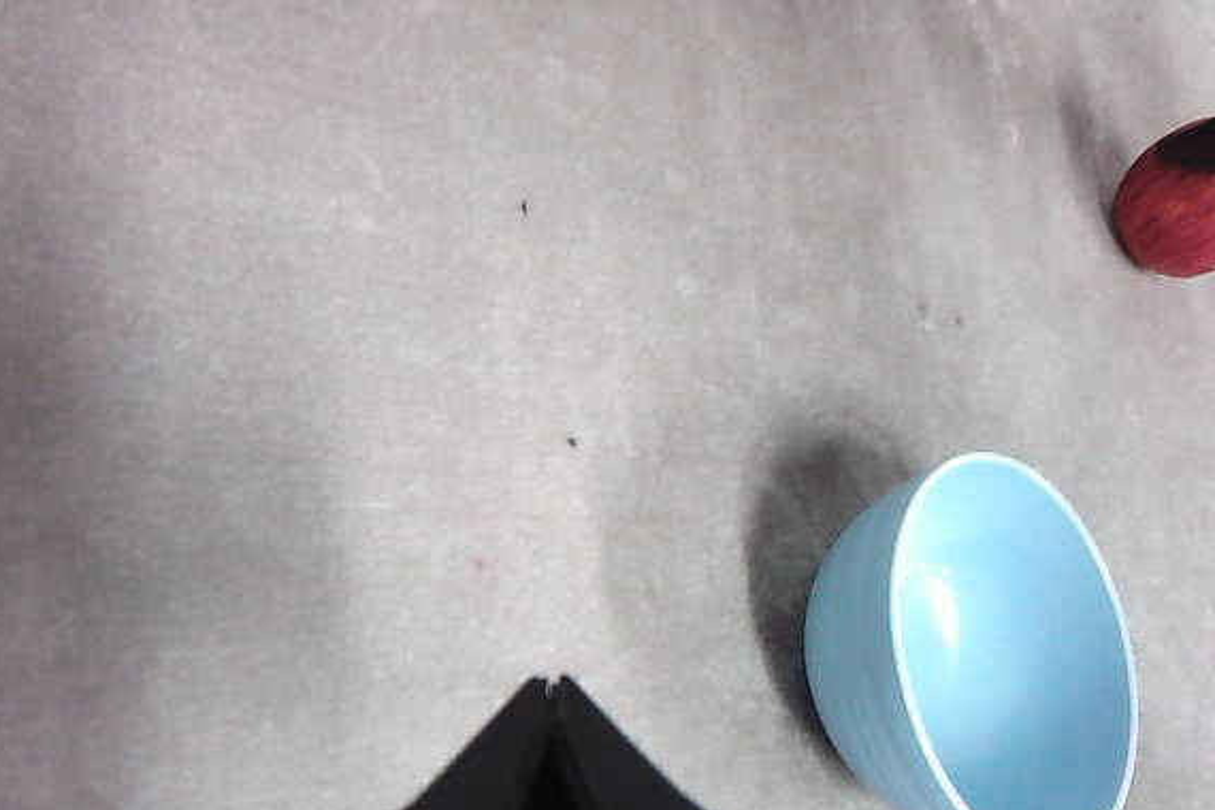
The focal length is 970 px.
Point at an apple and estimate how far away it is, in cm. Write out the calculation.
Location: (1167, 197)
Opposite edges: (1162, 137), (1162, 273)
Apparent size = 273 - 137 = 136 px
Physical size ≈ 6.7 cm
Distance = focal length · physical size / apparent size = 970 · 6.7 / 136 = 47.8 cm
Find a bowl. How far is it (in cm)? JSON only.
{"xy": [975, 657], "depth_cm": 34.3}
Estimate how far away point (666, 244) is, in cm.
31.7
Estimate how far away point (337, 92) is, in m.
0.259
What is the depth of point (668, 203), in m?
0.321
